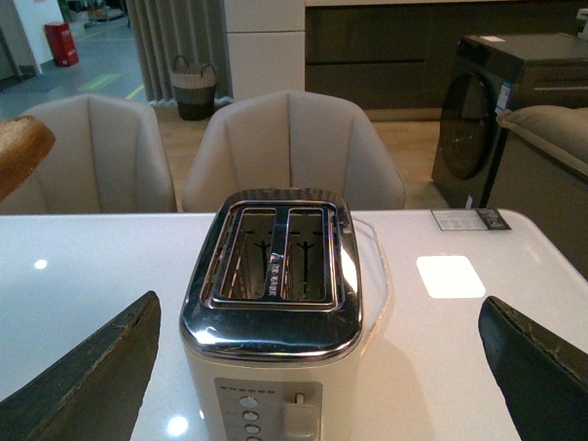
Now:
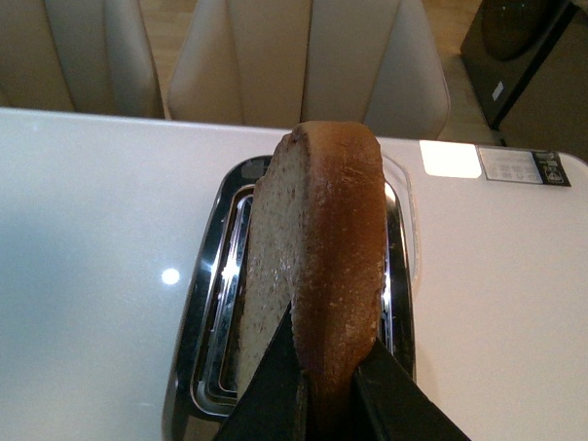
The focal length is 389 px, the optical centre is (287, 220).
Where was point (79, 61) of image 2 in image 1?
[113, 186]
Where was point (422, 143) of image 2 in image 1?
[387, 212]
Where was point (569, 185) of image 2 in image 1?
[509, 228]
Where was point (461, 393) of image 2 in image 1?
[440, 381]
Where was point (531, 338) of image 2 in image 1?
hidden
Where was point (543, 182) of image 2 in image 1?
[488, 228]
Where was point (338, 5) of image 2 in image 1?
[308, 128]
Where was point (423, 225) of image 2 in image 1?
[392, 264]
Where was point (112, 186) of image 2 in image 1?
[137, 258]
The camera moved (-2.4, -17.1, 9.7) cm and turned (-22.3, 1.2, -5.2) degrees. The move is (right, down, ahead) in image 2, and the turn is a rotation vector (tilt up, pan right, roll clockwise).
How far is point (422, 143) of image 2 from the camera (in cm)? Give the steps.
Match in image 1: (387, 212)
Lens distortion: small
Corrected for the turn = (387, 212) rotated by (22.3, -1.2, 5.2) degrees = (394, 62)
Parallax in y = 62 − 143 = -81 px
Pixels from centre = 62 − 220 = -158 px
Depth = (focal length × move down − pixels from centre × move ahead) ÷ parallax = (389 × (-17.1) − (-158) × 9.7) ÷ (-81) = (-6651.9 − (-1532.6)) ÷ (-81) = -5119.3 ÷ (-81) = 63.2 cm
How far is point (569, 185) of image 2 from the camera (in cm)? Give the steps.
Match in image 1: (509, 228)
Lens distortion: small
Corrected for the turn = (509, 228) rotated by (22.3, -1.2, 5.2) degrees = (517, 93)
Parallax in y = 93 − 185 = -92 px
Pixels from centre = 93 − 220 = -127 px
Depth = (focal length × move down − pixels from centre × move ahead) ÷ parallax = (389 × (-17.1) − (-127) × 9.7) ÷ (-92) = (-6651.9 − (-1231.9)) ÷ (-92) = -5420 ÷ (-92) = 58.9 cm
